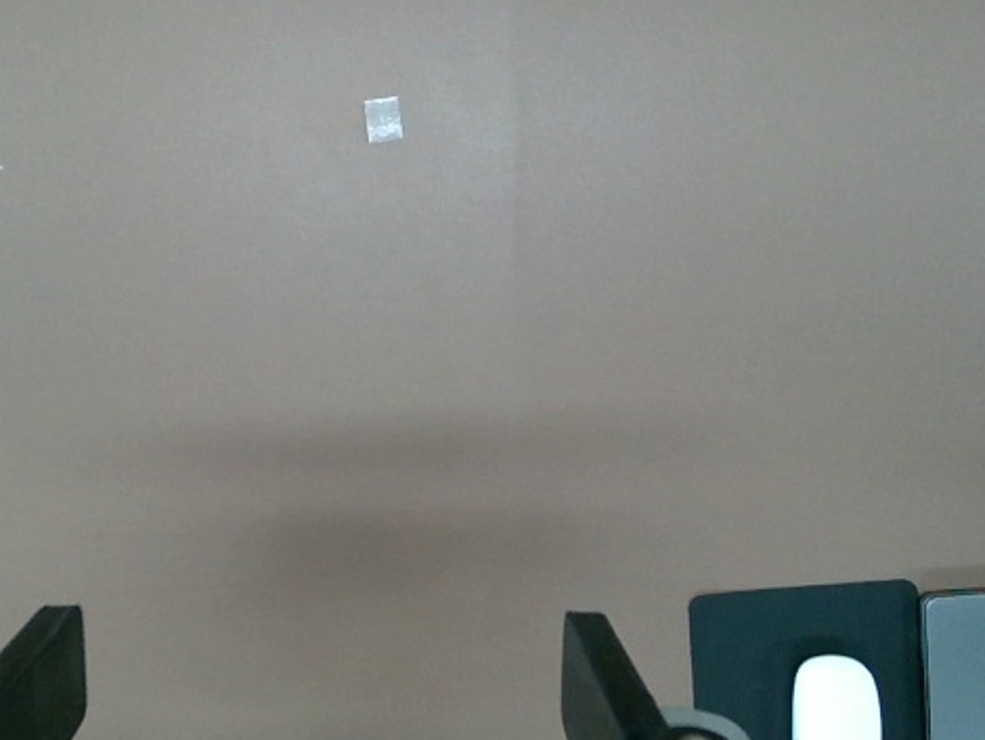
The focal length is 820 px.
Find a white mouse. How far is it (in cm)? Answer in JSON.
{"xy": [839, 720], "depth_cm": 57.6}
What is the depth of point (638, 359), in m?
0.577
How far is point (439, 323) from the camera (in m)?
0.583
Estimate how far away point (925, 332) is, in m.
0.565
